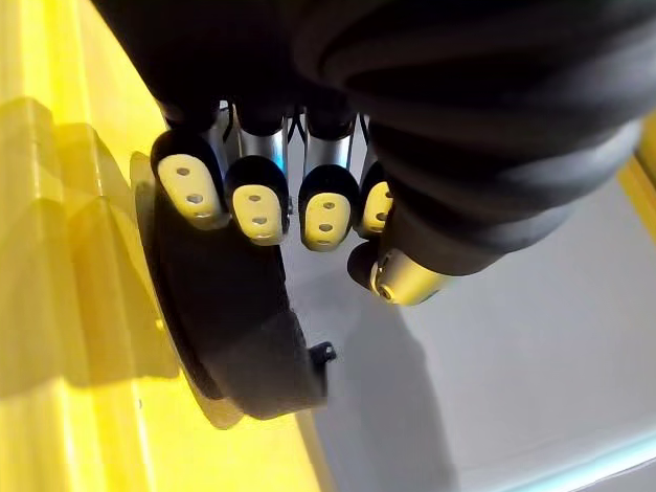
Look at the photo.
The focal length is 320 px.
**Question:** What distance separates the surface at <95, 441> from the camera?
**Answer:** Its depth is about 71 mm.

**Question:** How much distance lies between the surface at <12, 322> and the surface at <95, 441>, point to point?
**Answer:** About 33 mm.

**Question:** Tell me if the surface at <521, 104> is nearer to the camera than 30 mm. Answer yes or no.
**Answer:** No.

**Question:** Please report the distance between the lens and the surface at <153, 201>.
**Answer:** 125 mm or so.

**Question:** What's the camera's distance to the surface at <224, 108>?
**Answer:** I'd say 91 mm.

